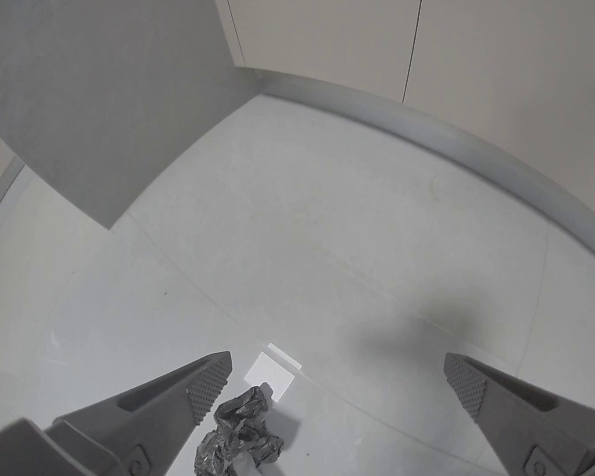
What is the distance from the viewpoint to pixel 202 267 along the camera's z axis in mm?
360

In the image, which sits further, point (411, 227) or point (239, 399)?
point (411, 227)

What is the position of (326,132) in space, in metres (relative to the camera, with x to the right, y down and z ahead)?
(0.058, -0.226, 0.460)

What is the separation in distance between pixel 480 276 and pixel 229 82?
66.6 cm

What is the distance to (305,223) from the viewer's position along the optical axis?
0.364m

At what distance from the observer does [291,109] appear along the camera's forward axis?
0.521 meters

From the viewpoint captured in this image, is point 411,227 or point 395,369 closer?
point 395,369

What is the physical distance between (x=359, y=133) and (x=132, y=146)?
47.1cm

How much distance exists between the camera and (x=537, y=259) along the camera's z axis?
10.20 inches

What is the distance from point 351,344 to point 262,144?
420 millimetres

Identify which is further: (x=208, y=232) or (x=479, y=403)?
(x=208, y=232)

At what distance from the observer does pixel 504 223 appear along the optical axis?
30.1 centimetres

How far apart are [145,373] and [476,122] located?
24.81 inches

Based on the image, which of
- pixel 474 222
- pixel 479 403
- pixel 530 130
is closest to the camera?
pixel 479 403

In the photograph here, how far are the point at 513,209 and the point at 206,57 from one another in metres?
0.704

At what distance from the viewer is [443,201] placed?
341 mm

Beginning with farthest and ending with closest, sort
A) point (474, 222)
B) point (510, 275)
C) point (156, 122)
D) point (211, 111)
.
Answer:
point (211, 111) → point (156, 122) → point (474, 222) → point (510, 275)

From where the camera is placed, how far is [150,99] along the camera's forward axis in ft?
1.234

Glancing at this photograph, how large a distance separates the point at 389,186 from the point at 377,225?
0.085 metres

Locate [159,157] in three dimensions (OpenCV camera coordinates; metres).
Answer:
(-0.313, -0.179, 0.464)

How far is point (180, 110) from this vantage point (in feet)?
1.449

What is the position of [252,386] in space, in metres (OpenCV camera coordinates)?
(-0.065, 0.194, 0.267)

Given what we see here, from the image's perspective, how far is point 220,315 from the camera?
1.045ft
